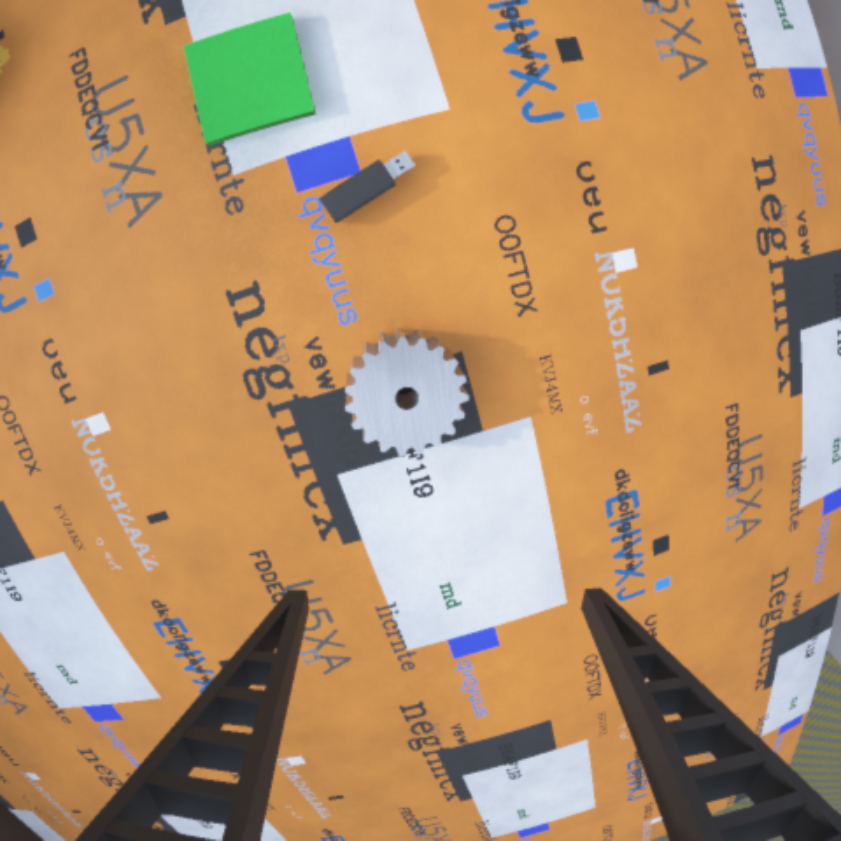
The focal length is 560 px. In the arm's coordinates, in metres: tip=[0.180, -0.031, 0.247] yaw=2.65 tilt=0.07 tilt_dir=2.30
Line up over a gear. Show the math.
Gear: at (409, 409)
Going straight down, the gripper lands at: (400, 382)
Gap right in the picture ≈ 0.002 m
Gap up in the picture ≈ -0.006 m
Picture right, in the arm's axes = (cos(yaw), sin(yaw)) = (cos(2.65), sin(2.65)) = (-0.882, 0.472)
Picture up, in the arm's axes = (-sin(yaw), cos(yaw)) = (-0.472, -0.882)
Move = gap right × picture right + gap up × picture up = 0.002 × (-0.882, 0.472) + (-0.006) × (-0.472, -0.882) = (0.001, 0.006) m
Target = tip + move = (0.180, -0.031) + (0.001, 0.006) = (0.181, -0.025) m
Distance to move = √(0.001² + 0.006²) = 0.006 m
Already lined up (within 0.02 m)? 0.006 < 0.02, so yes
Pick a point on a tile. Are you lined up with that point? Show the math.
Tile: at (249, 79)
Going straight down, the gripper lands at: (400, 382)
Gap right in the picture ≈ -0.069 m
Gap up in the picture ≈ 0.147 m
Picture right, in the arm's axes = (cos(yaw), sin(yaw)) = (cos(2.65), sin(2.65)) = (-0.882, 0.472)
Picture up, in the arm's axes = (-sin(yaw), cos(yaw)) = (-0.472, -0.882)
Move = gap right × picture right + gap up × picture up = -0.069 × (-0.882, 0.472) + 0.147 × (-0.472, -0.882) = (-0.009, -0.162) m
Target = tip + move = (0.180, -0.031) + (-0.009, -0.162) = (0.171, -0.193) m
Distance to move = √((-0.009)² + (-0.162)²) = 0.162 m
Lined up (within 0.02 m)? 0.162 ≥ 0.02, so no
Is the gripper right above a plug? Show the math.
Plug: at (365, 186)
Going straight down, the gripper lands at: (400, 382)
Gap right in the picture ≈ -0.017 m
Gap up in the picture ≈ 0.093 m
Picture right, in the arm's axes = (cos(yaw), sin(yaw)) = (cos(2.65), sin(2.65)) = (-0.882, 0.472)
Picture up, in the arm's axes = (-sin(yaw), cos(yaw)) = (-0.472, -0.882)
Move = gap right × picture right + gap up × picture up = -0.017 × (-0.882, 0.472) + 0.093 × (-0.472, -0.882) = (-0.029, -0.090) m
Target = tip + move = (0.180, -0.031) + (-0.029, -0.090) = (0.151, -0.121) m
Distance to move = √((-0.029)² + (-0.090)²) = 0.095 m
Lined up (within 0.02 m)? 0.095 ≥ 0.02, so no
